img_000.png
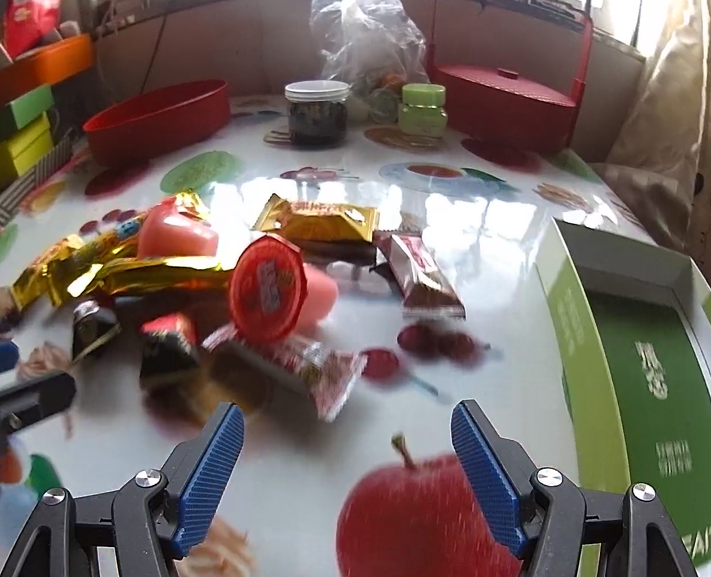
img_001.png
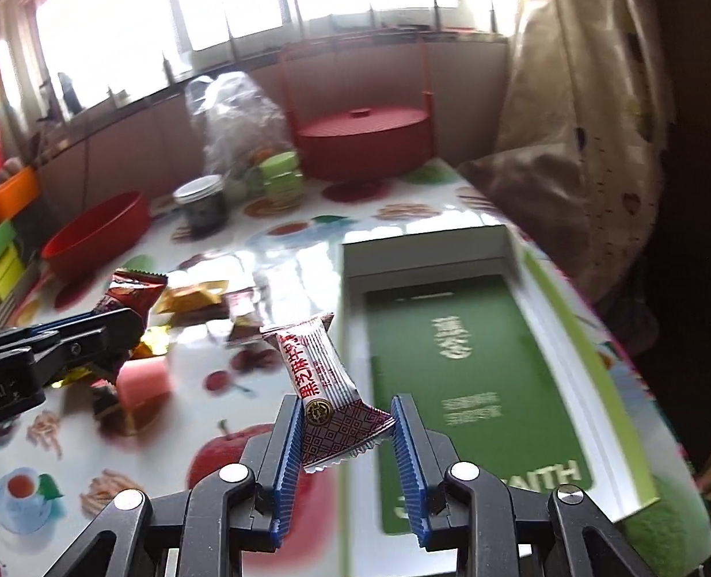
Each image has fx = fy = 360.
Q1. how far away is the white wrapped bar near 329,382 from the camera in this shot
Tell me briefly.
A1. Depth: 11.8 centimeters.

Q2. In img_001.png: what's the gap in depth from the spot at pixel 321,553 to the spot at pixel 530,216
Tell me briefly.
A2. Close to 45.2 centimeters.

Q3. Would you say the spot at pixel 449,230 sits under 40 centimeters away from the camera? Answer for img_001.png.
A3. yes

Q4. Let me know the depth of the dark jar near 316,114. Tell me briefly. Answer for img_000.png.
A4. The dark jar near 316,114 sits about 34.4 centimeters away.

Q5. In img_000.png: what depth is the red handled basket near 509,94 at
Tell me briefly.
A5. Looks like 35.0 centimeters.

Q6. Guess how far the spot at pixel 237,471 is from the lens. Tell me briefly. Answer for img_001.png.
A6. It's about 7.4 centimeters away.

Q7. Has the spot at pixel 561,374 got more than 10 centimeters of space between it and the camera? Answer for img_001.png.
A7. yes

